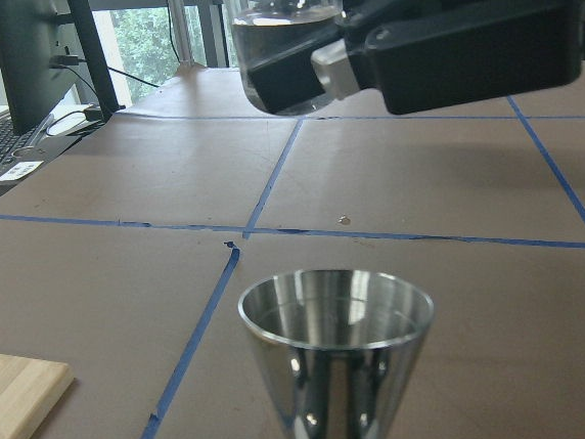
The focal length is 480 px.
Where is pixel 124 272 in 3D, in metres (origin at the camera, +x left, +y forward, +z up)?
(0.187, 0.531, -0.059)

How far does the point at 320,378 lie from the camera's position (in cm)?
18.6

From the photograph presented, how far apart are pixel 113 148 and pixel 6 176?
8.06 inches

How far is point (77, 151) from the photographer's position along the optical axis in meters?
0.85

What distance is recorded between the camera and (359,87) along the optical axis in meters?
0.17

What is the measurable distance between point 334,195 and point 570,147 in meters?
0.38

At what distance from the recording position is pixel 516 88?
14.5cm

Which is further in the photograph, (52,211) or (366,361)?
(52,211)

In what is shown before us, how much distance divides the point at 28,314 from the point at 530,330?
0.48m

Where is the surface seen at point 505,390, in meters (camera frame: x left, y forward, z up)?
(-0.164, 0.365, -0.131)

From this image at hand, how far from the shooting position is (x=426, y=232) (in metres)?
0.56

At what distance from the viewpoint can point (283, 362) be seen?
191 mm

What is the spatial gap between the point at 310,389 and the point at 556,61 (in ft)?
0.47

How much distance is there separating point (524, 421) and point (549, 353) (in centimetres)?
7.6

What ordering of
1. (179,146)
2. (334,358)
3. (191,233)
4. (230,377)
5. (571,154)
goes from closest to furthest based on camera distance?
(334,358), (230,377), (191,233), (571,154), (179,146)

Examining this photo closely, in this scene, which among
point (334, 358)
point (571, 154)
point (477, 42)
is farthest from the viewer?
point (571, 154)

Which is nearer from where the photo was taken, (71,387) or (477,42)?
(477,42)

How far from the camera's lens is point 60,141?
0.99 meters

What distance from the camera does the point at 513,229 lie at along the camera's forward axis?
549mm

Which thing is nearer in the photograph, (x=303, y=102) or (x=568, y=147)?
(x=303, y=102)

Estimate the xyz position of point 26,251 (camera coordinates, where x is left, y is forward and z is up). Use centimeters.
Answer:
(32.5, 58.1, -3.9)

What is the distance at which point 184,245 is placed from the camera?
0.57 m

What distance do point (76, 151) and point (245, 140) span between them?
11.97 inches
